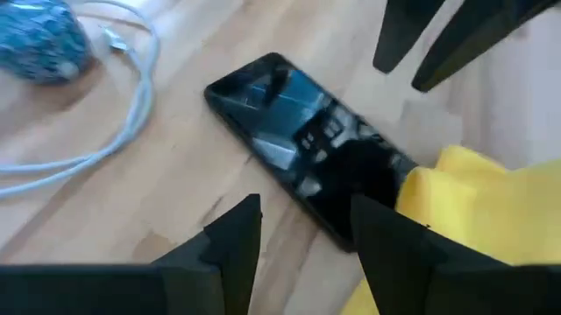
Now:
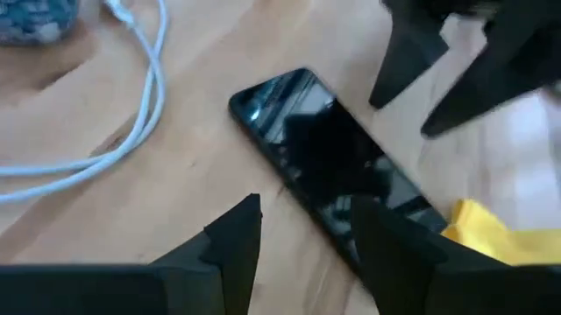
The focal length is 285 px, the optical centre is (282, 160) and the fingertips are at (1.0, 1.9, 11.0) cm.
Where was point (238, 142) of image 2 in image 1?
[212, 124]
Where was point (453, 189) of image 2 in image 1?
[441, 139]
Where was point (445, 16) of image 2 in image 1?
out of view
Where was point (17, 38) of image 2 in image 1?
[47, 76]
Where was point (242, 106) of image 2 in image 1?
[215, 94]
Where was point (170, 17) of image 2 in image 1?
[159, 39]
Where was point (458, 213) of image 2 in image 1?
[441, 159]
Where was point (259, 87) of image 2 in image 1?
[231, 75]
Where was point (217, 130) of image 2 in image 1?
[195, 118]
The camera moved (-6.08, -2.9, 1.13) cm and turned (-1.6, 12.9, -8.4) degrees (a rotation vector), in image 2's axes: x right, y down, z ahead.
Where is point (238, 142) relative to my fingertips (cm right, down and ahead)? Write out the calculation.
Match in image 1: (212, 124)
Lens distortion: small
Corrected for the turn = (212, 124) rotated by (1.6, -12.9, 8.4) degrees = (146, 97)
Parallax in x = 146 − 238 = -92 px
Pixels from centre = 146 − 282 = -136 px
Depth = (focal length × move right − pixels from centre × move ahead) ÷ parallax = (285 × (-6.08) − (-136) × 1.13) ÷ (-92) = (-1732.8 − (-153.68)) ÷ (-92) = -1579.12 ÷ (-92) = 17.2 cm
Right of the camera = (x − centre x) × depth ÷ focal length = (238 − 282) × 17.2 ÷ 285 = -2.7 cm
Down from the camera = (y − centre y) × depth ÷ focal length = (142 − 160) × 17.2 ÷ 285 = -1.1 cm
Offset = (right, down, depth) − fingertips = (-2.7, -1.1, 17.2) − (1.0, 1.9, 11.0) = (-3.7, -3.0, 6.2) cm
Between the fingers? no
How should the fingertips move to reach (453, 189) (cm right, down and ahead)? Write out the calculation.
Match in image 1: (441, 139)
Lens distortion: small
Corrected for the turn = (441, 139) rotated by (1.6, -12.9, 8.4) degrees = (367, 150)
Parallax in x = 367 − 453 = -86 px
Pixels from centre = 367 − 282 = 85 px
Depth = (focal length × move right − pixels from centre × move ahead) ÷ parallax = (285 × (-6.08) − 85 × 1.13) ÷ (-86) = (-1732.8 − 96.05) ÷ (-86) = -1828.85 ÷ (-86) = 21.3 cm
Right of the camera = (x − centre x) × depth ÷ focal length = (453 − 282) × 21.3 ÷ 285 = 12.8 cm
Down from the camera = (y − centre y) × depth ÷ focal length = (189 − 160) × 21.3 ÷ 285 = 2.2 cm
Offset = (right, down, depth) − fingertips = (12.8, 2.2, 21.3) − (1.0, 1.9, 11.0) = (11.8, 0.3, 10.3) cm
Between the fingers? no
